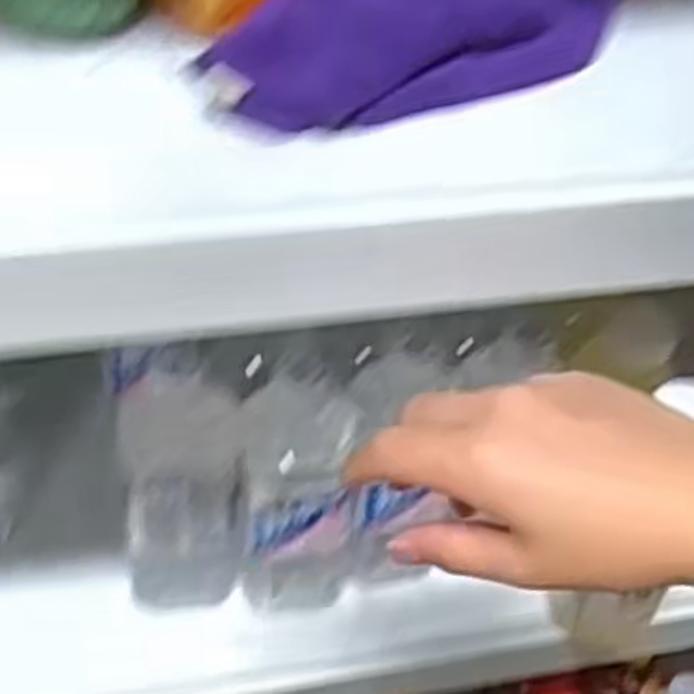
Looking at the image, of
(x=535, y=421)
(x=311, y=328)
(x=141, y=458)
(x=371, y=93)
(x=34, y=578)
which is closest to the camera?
(x=535, y=421)

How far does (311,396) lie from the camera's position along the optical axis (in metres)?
0.59

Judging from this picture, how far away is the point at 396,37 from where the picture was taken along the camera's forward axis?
1.417 ft

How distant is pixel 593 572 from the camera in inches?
14.33

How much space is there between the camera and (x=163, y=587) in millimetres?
686

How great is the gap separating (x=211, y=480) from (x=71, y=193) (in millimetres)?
262

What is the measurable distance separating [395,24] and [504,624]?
41.8 centimetres

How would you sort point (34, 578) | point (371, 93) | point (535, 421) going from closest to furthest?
point (535, 421) < point (371, 93) < point (34, 578)

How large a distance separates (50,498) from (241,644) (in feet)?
0.55

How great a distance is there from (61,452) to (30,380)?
55 millimetres

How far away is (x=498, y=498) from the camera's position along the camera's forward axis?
36.6 centimetres

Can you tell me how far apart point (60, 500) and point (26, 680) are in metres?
0.12

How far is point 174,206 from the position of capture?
2.470 feet

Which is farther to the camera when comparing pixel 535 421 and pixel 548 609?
pixel 548 609

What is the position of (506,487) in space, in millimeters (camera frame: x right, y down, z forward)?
(53, 47, 363)

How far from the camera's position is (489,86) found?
1.522 ft

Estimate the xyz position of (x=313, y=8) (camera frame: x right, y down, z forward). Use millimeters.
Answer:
(-13, -128, 419)

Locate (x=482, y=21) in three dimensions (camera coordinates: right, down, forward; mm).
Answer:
(56, -134, 453)

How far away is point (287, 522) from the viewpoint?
61.3cm

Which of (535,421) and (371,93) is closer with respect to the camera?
(535,421)

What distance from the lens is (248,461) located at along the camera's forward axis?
598mm

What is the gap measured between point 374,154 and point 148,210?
179mm
